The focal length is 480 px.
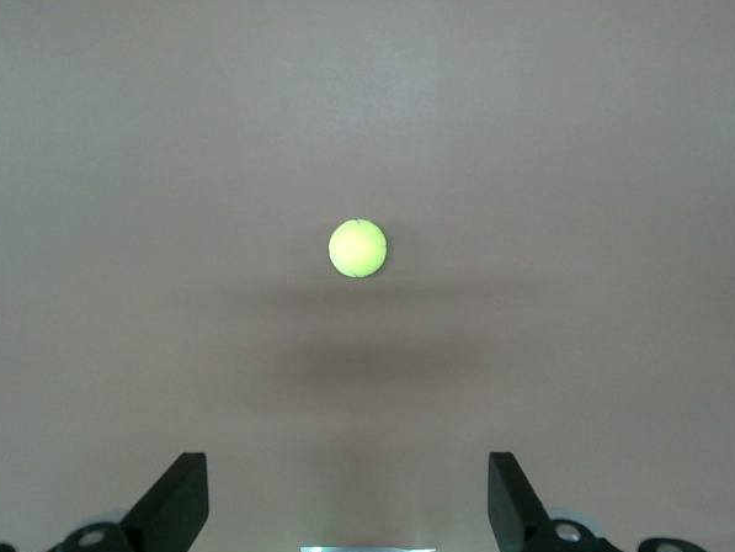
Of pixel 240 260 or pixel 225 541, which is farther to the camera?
pixel 225 541

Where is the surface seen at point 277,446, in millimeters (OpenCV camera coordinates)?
(-120, 229, 639)

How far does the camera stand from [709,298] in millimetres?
571

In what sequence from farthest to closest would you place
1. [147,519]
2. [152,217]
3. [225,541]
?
[225,541]
[152,217]
[147,519]

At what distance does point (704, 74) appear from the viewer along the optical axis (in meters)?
0.518

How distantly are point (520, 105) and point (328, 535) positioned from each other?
2.025ft

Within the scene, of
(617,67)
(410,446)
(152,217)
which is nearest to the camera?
(617,67)

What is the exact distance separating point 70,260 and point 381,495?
505 millimetres

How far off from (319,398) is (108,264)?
31.1 cm

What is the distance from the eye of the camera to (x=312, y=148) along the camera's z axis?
0.554 meters

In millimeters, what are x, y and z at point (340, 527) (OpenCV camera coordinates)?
(-38, 353, 663)

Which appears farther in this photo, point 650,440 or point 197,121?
point 650,440

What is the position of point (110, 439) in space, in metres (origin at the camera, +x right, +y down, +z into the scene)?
(-0.348, 0.221, 0.647)

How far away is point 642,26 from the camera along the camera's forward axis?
0.510 meters

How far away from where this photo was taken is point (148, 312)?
606 mm

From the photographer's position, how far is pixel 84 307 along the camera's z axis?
1.995 feet

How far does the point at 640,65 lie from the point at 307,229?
0.419 metres

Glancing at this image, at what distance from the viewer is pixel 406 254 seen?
1.892 feet

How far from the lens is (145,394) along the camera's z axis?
2.069 feet

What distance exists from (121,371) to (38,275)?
0.156m

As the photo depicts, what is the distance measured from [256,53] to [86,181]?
25.3cm

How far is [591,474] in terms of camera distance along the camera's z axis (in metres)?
0.629

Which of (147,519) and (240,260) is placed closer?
(147,519)
